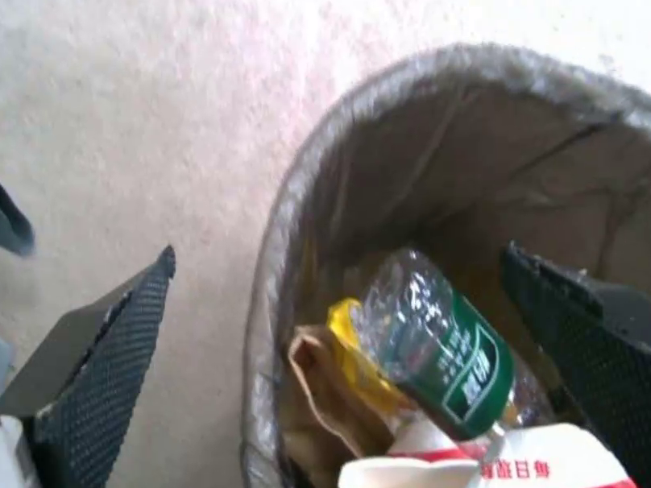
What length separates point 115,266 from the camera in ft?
1.327

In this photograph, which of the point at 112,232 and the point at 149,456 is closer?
the point at 149,456

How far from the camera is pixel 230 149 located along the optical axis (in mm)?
475

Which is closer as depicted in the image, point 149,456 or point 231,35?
point 149,456

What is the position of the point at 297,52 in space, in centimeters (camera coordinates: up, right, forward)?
(19.6, -3.9, 54.3)

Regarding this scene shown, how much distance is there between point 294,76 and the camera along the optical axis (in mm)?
530

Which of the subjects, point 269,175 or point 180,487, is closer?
point 180,487

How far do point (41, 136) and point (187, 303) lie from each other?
8.81 inches

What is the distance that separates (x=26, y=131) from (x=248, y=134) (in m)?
0.248

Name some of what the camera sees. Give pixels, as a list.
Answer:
- yellow wrapper (354,353)
- clear green-labelled bottle (438,346)
- red-and-white paper cup (495,483)

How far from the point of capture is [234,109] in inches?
19.40

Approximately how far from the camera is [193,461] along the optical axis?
36.7cm

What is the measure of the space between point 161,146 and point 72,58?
0.464 feet

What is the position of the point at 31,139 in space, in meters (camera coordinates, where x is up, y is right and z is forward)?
(0.088, -0.329, 0.424)

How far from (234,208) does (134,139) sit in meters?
0.131

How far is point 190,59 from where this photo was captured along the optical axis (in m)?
0.499

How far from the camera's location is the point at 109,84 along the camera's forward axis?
464mm

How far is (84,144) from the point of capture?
0.436 meters
